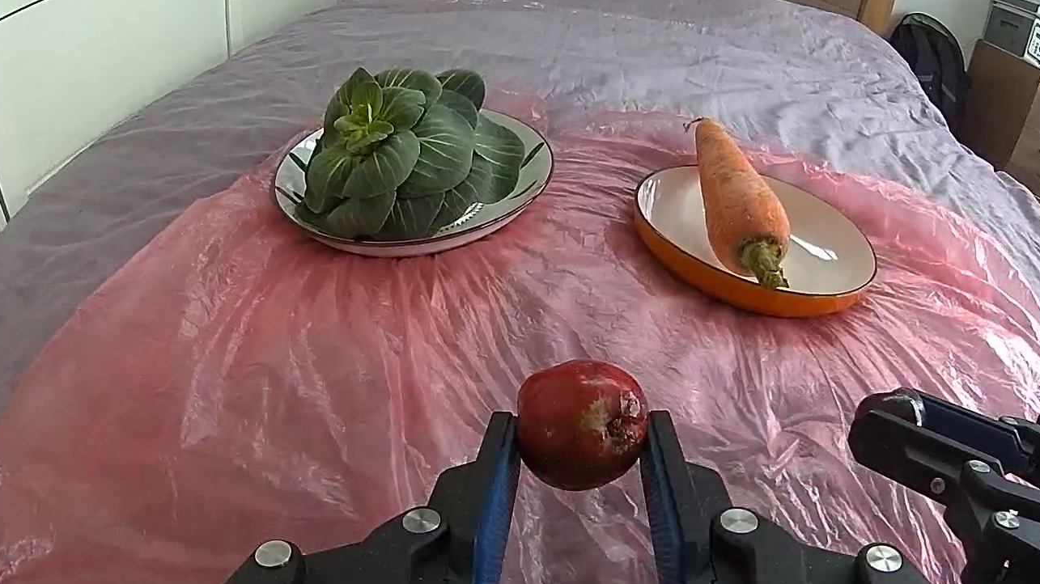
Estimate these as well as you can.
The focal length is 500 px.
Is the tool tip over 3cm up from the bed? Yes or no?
Yes.

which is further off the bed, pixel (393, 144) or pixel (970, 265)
Pixel (393, 144).

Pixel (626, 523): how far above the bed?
0.0cm.

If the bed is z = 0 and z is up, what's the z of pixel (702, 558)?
8.6cm.

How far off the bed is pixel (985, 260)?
2.9cm.

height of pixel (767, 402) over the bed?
0.0cm.

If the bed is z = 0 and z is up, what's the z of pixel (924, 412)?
5.7cm.

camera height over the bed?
16.1cm.

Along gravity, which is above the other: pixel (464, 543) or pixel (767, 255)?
Pixel (464, 543).

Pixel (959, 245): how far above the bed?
3.0cm.

